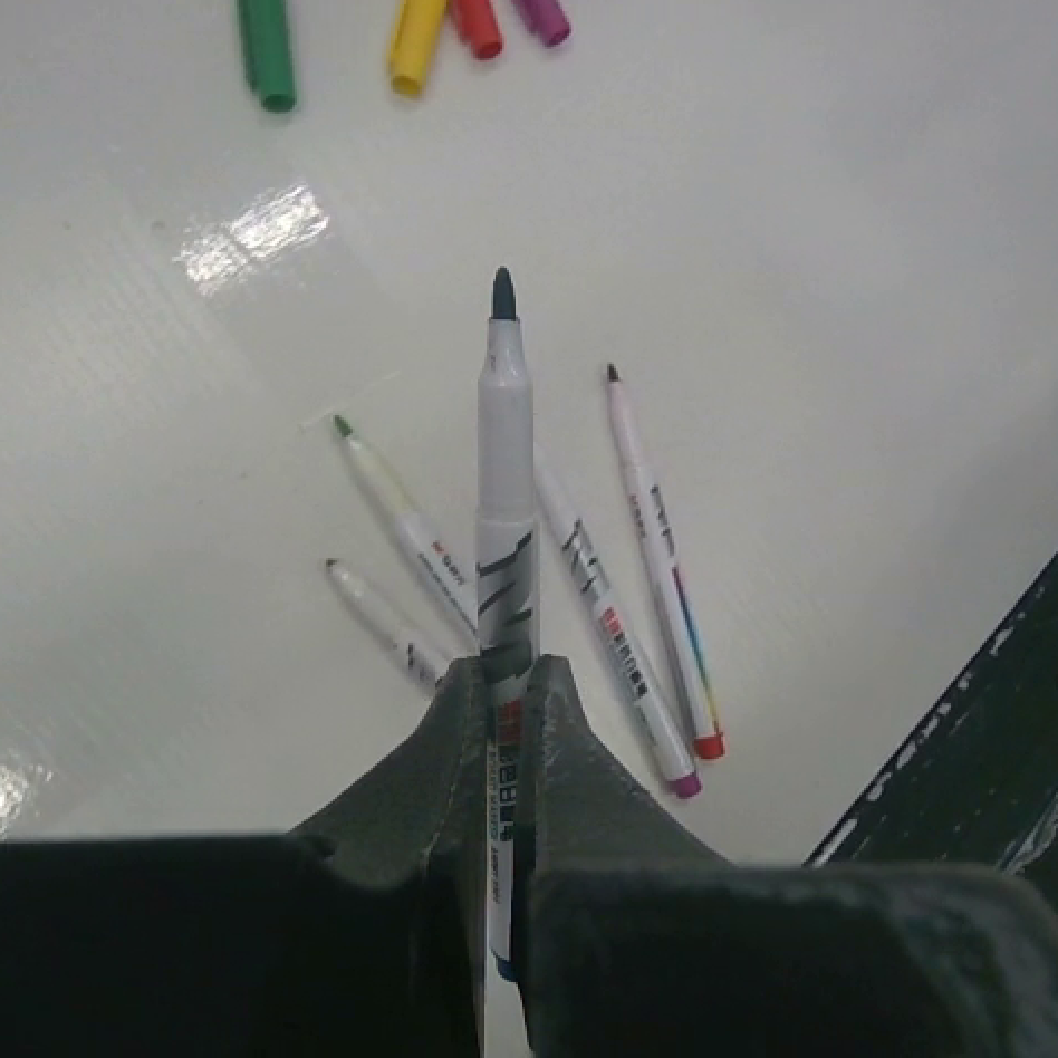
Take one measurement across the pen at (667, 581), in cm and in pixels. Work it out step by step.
True size: about 13.5 cm
Edges: (610, 364), (713, 757)
Size in the image = sqrt((713 - 610)^2 + (757 - 364)^2) = 406 px
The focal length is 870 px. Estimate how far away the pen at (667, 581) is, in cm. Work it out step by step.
Distance from the camera = focal length * true size / size in the image = 870 * 13.5 / 406 = 28.9 cm
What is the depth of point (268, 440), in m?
0.250
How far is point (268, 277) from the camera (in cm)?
25.7
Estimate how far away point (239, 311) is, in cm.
25.2
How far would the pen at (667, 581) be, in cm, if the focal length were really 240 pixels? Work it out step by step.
Distance from the camera = focal length * true size / size in the image = 240 * 13.5 / 406 = 8.0 cm
